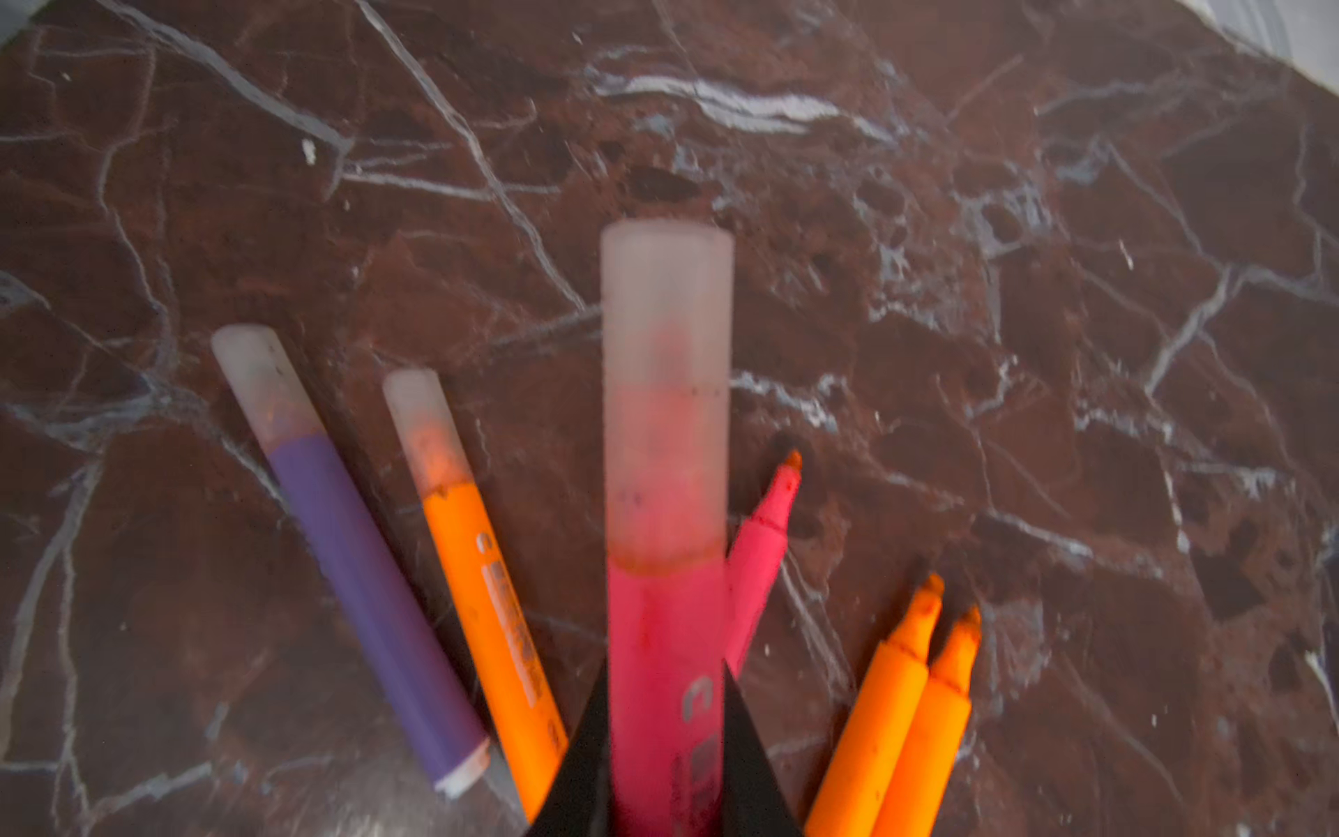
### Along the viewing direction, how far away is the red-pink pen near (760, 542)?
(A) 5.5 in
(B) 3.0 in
(A) 5.5 in

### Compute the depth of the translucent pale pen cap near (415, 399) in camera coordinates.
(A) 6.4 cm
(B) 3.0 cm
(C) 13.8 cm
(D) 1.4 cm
(C) 13.8 cm

